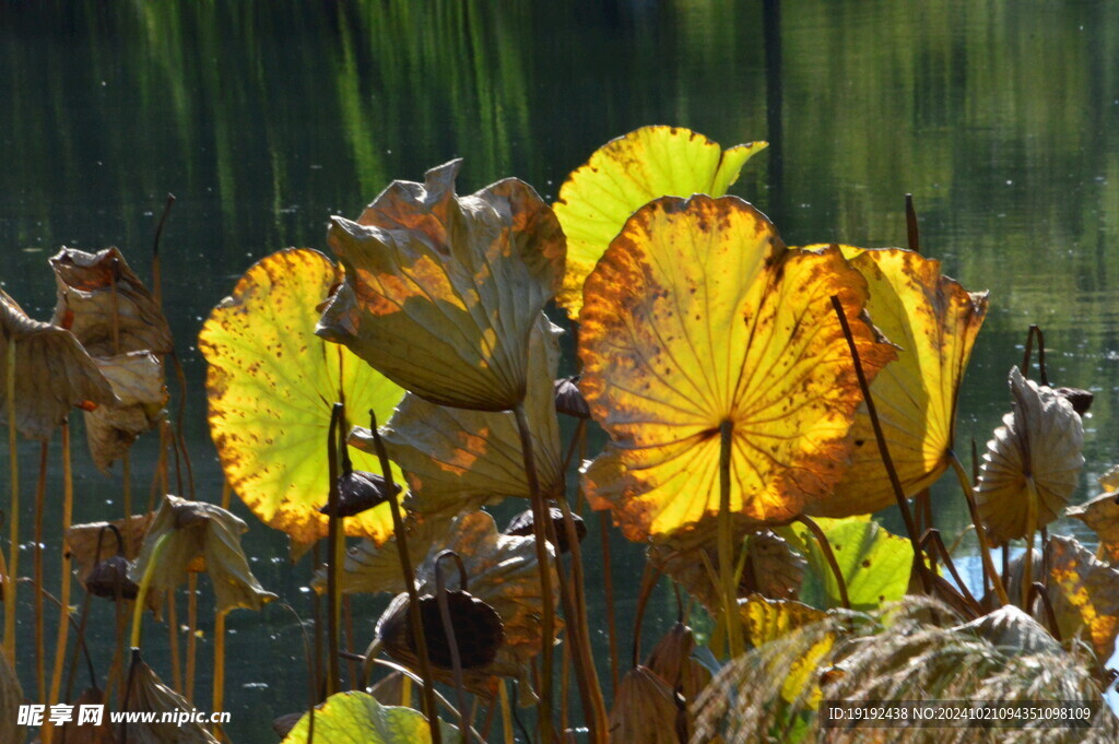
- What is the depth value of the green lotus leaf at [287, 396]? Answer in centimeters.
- 312.5 cm
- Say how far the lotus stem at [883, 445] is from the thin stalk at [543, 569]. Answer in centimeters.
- 39.5 cm
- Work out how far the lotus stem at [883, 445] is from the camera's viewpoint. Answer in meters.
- 2.522 m
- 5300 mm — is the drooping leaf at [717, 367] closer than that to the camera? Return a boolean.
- true
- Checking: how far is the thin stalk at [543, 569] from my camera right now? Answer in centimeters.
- 245.0 cm
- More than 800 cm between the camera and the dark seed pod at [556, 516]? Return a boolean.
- false
